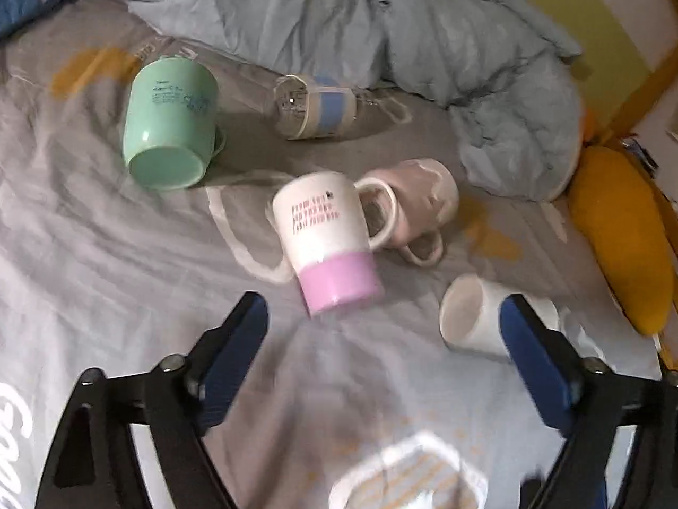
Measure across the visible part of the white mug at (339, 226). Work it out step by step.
Actual size ≈ 10.8 cm
Edge pixels: (324, 171), (361, 300)
Size in pixels = √((361 − 324)² + (300 − 171)²) = 134 px
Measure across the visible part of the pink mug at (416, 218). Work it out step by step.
Actual size ≈ 11.9 cm
Edge pixels: (400, 163), (430, 266)
Size in pixels = √((430 − 400)² + (266 − 163)²) = 107 px
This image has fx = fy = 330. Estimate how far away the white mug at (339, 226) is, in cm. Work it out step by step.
Distance = focal length × actual size ÷ size in pixels = 330 × 10.8 ÷ 134 = 26.6 cm
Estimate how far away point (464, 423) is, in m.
0.249
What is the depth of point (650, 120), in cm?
95.8
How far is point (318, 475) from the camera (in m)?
0.167
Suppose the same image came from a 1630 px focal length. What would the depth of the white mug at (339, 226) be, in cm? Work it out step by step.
Distance = focal length × actual size ÷ size in pixels = 1630 × 10.8 ÷ 134 = 131.4 cm
